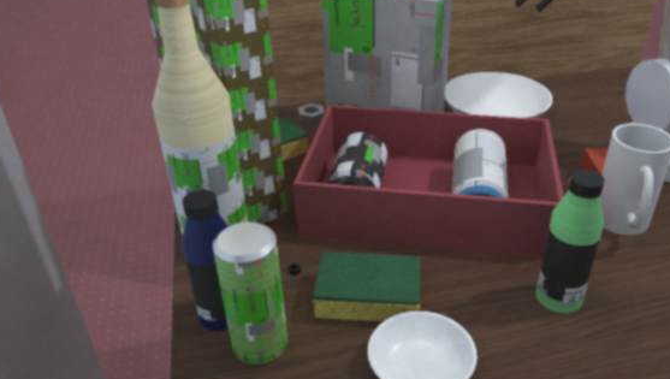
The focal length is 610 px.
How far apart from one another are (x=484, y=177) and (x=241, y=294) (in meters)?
0.326

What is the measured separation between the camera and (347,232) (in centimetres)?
72.0

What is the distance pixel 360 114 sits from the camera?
0.849 m

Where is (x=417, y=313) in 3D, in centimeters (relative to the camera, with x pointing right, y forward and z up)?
(8.1, 59.1, -12.1)

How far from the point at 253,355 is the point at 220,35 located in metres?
0.311

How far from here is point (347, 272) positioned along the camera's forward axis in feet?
2.072

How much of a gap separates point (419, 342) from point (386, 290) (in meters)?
0.060

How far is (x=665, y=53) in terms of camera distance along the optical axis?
757mm

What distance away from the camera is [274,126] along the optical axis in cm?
70.2

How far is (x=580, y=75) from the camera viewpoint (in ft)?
3.583

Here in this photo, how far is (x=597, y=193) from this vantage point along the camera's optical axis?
54.2cm

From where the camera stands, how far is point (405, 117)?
2.745 ft

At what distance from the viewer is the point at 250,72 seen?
650mm

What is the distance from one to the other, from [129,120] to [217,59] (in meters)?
2.022

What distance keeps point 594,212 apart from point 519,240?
0.444 feet

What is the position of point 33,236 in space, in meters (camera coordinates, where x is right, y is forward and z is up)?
(-0.485, 1.007, -0.076)

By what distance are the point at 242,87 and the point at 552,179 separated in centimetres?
36.9

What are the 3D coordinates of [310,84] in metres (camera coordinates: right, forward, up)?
(-0.053, 1.363, 0.233)
